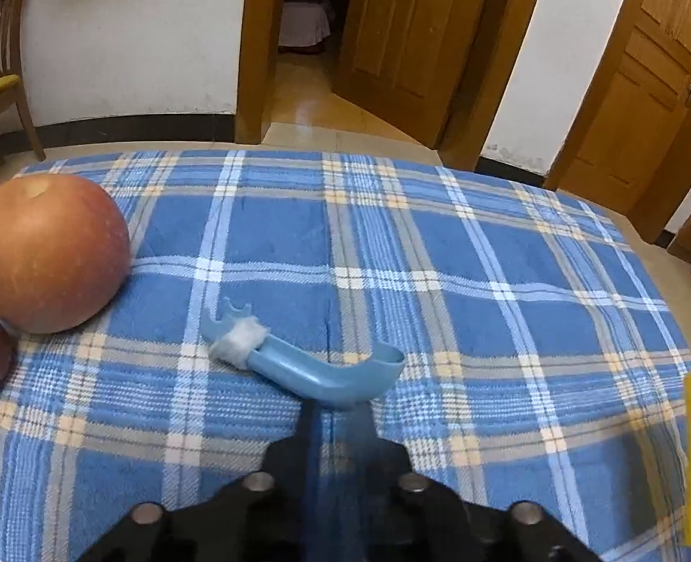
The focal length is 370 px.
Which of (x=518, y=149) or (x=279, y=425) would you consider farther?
(x=518, y=149)

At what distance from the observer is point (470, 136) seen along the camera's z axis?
4.391 ft

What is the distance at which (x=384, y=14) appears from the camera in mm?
1482

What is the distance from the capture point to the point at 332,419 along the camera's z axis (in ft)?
0.41

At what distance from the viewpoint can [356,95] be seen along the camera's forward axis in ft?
6.16

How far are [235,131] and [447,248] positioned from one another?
1386mm

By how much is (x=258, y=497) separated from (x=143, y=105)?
5.227 feet

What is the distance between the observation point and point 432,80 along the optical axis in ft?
4.83

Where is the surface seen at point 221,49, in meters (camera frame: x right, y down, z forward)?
(-0.438, -0.851, 1.089)

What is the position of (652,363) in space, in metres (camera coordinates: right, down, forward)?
(0.200, 0.047, 0.172)

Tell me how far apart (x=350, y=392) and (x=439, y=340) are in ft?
0.18

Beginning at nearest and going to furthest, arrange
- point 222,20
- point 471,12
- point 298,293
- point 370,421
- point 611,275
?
point 370,421 < point 298,293 < point 611,275 < point 222,20 < point 471,12

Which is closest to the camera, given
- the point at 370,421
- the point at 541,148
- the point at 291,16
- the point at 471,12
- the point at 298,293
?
the point at 370,421

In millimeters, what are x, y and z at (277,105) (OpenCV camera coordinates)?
(-351, -939, 1773)

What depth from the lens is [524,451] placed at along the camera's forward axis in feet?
0.41

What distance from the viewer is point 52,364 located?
115 millimetres

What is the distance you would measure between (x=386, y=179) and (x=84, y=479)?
0.24 m

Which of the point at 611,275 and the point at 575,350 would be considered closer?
the point at 575,350

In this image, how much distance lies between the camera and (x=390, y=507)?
7.2cm

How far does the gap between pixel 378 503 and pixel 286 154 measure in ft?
0.75

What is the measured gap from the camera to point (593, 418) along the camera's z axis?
5.54 inches

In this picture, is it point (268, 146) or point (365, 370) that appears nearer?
point (365, 370)

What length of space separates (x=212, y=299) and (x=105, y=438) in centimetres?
7.5
